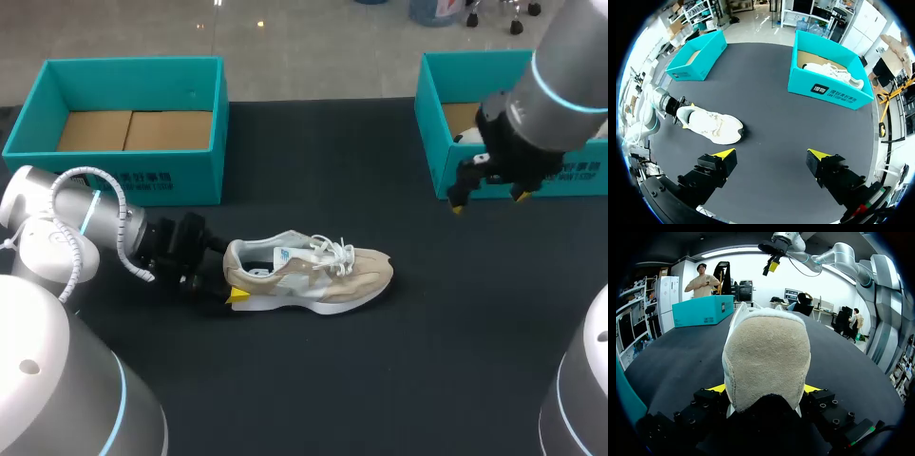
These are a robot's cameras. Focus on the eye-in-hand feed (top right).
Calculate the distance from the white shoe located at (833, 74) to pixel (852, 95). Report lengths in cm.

11.0 centimeters.

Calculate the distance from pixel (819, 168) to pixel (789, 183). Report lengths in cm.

28.6 centimeters.

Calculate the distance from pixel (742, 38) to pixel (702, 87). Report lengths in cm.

206.5 centimeters.

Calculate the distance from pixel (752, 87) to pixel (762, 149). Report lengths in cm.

24.3 centimeters.

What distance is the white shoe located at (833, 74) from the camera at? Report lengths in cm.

30.5 centimeters.

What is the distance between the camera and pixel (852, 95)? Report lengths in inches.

10.8 inches.

